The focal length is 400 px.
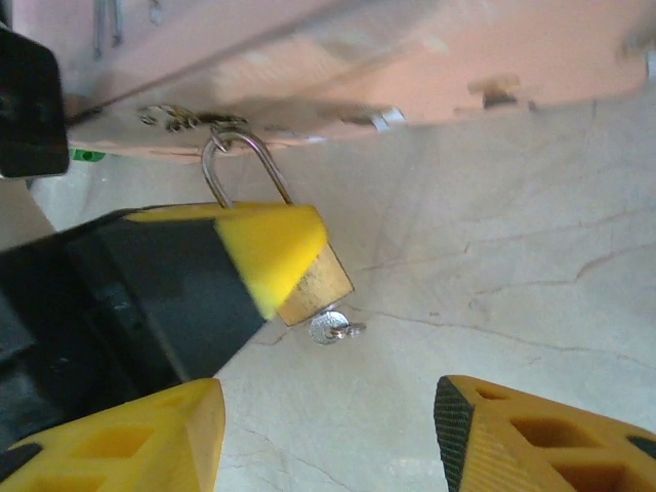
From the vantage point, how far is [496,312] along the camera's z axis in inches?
5.34

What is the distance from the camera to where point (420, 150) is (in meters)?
0.151

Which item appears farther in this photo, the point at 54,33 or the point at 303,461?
the point at 303,461

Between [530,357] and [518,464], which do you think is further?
[530,357]

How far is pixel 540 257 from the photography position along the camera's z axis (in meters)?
0.127

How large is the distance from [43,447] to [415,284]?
0.123 metres

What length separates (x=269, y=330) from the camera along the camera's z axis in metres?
0.209

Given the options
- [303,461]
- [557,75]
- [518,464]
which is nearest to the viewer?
[518,464]

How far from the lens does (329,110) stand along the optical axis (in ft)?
0.444

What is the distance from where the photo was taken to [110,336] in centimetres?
12.2

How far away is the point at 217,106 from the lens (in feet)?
0.426

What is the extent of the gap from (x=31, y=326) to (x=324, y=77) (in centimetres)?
9.8

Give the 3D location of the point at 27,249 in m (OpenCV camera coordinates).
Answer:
(-0.079, 0.001, 0.107)

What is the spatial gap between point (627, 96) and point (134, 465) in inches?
5.68

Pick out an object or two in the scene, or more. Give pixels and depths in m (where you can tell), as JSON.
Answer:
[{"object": "small brass padlock", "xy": [320, 279], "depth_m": 0.146}, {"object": "tiny grey metal key", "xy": [330, 327]}]

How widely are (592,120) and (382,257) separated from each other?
0.273 feet

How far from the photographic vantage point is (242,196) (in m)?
0.218

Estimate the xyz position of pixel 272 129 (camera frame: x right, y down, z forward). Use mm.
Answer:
(-20, -46, 159)
